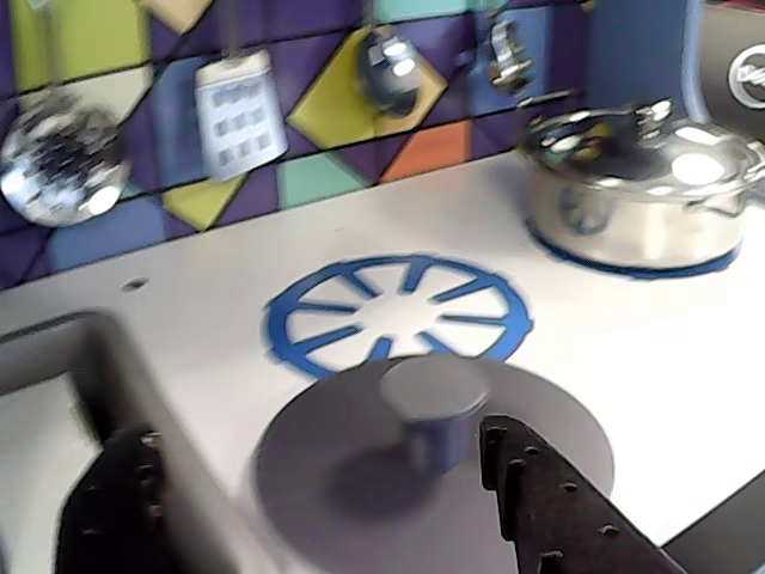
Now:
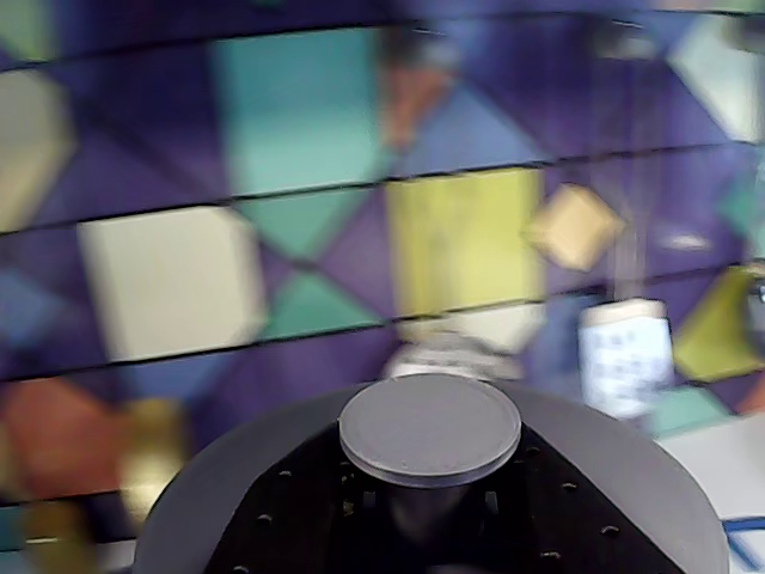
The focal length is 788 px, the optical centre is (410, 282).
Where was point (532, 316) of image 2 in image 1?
[142, 76]
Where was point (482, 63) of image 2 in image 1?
out of view
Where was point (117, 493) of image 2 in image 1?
out of view
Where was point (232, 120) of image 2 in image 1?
out of view
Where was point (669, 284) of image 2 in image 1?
[285, 45]
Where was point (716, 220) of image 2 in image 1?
out of view
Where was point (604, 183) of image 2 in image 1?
out of view
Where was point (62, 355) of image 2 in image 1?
out of view
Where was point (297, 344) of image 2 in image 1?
out of view
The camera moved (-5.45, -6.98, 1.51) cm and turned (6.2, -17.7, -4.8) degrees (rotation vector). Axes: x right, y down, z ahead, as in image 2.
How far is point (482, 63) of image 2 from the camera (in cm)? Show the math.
Match in image 1: out of view, so can't triangulate
Depth by eye ≈ 29.1 cm
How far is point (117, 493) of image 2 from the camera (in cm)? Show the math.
Match in image 1: out of view, so can't triangulate
Depth by eye ≈ 31.0 cm
